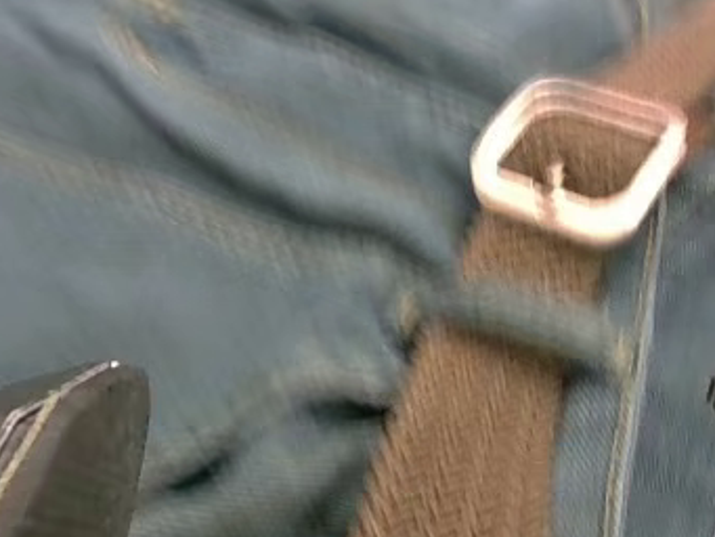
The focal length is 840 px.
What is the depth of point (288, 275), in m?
0.197
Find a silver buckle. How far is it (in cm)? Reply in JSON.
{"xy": [602, 223], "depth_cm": 19.8}
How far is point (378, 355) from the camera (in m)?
0.180
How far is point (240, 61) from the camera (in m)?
0.256
